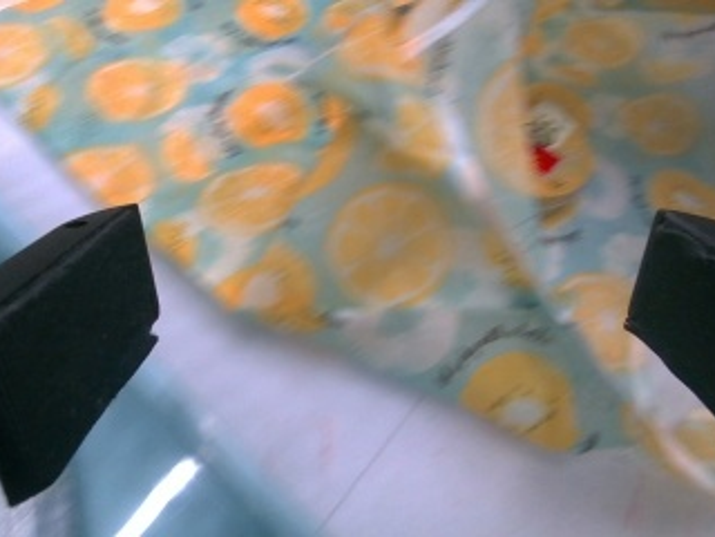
Taking 10cm as the threshold, is the spot at (287, 48) beyond it from the camera?
=> yes
Work out how far the fruit-print bag at pixel (389, 245) is from the camera's viewpoint. In centimetres, please. Roughly is fine. Just the number.
=> 19
Quick one: depth of the spot at (267, 30) (centimetres)? Roughly is fine. Just the number.
=> 31
Please tell me whether the spot at (517, 224) or the spot at (389, 430) is farther from the camera.
=> spot at (389, 430)
Could you tell me how far apart the spot at (389, 430) and the fruit-print bag at pixel (389, 245) really are (centimetres)? Roughly is fine. Just the number.
=> 8
Which is further off, the spot at (164, 256) or the spot at (354, 479)?
=> spot at (164, 256)
What is the Euclidean distance between the spot at (517, 224) and the spot at (354, 479) (centimetres)? Roughly is fine. Just the number.
=> 12
Depth estimate for the spot at (157, 274), please. In centimetres, please. Roughly is fine. Just the number.
=> 22
